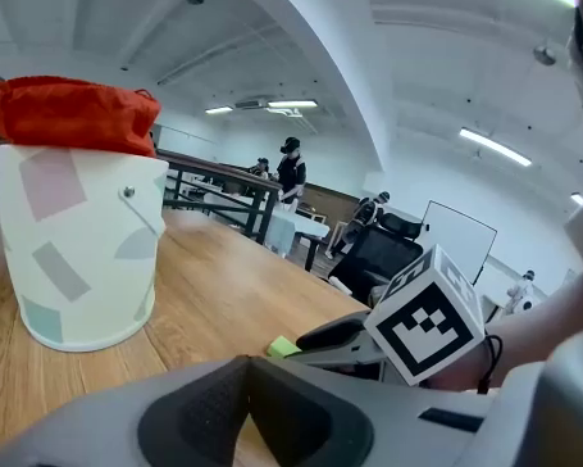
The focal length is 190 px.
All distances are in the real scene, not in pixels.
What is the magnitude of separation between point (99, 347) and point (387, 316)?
27.1 centimetres

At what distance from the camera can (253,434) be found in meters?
0.120

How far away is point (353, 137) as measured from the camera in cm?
495.4

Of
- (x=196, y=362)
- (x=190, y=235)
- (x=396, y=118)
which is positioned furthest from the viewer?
(x=396, y=118)

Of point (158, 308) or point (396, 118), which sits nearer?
point (158, 308)

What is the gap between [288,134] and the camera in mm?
5565

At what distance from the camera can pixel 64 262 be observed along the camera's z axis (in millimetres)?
86

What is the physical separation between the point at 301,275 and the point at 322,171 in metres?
5.198

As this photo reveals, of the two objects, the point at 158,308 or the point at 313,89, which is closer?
the point at 158,308

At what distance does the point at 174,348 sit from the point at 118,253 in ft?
0.422

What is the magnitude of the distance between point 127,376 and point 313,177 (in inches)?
223.02

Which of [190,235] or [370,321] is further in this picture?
[190,235]

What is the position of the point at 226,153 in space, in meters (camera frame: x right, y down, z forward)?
(-2.147, -2.841, 6.323)

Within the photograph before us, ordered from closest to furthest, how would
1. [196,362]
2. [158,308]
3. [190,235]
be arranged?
[196,362] < [158,308] < [190,235]

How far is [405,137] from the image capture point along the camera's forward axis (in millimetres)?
4229

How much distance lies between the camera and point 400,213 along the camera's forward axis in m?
4.438

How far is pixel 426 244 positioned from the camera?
3.194 metres

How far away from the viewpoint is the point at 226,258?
47.3cm

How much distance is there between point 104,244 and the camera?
0.114m

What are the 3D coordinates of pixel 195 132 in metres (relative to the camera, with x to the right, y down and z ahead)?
(-2.967, -3.425, 5.596)

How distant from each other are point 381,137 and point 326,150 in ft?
6.906

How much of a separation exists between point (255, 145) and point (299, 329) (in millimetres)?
6463

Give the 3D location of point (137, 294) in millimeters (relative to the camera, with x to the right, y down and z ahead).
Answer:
(-159, 61, 155)
